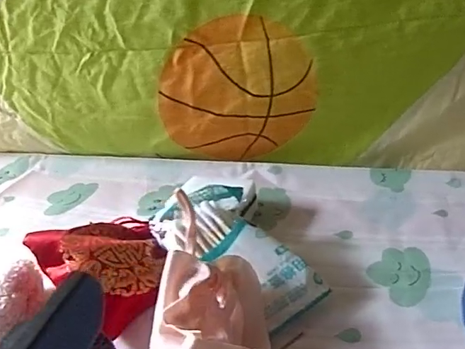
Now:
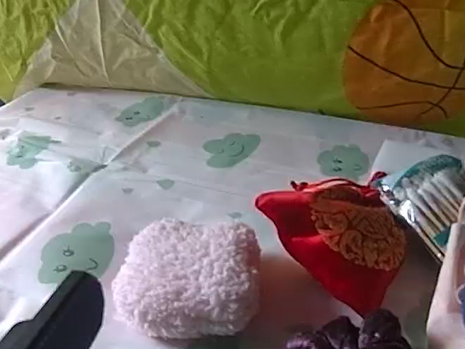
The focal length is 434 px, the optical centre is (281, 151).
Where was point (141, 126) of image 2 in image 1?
[5, 183]
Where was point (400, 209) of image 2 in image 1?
[164, 240]
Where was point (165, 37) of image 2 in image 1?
[17, 102]
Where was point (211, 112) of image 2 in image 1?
[66, 166]
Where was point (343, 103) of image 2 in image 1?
[172, 144]
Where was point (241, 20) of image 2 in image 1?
[70, 81]
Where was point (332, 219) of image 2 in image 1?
[76, 251]
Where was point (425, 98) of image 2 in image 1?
[244, 130]
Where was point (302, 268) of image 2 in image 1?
hidden
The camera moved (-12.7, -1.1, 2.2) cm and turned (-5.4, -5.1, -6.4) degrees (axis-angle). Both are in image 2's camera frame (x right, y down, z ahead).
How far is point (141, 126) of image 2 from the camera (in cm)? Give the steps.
In image 1: (5, 183)
Lens distortion: too large to triangulate
Depth by eye ~ 40.1 cm
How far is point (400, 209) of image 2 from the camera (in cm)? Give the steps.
In image 1: (164, 240)
Lens distortion: too large to triangulate
Depth by eye ~ 25.2 cm
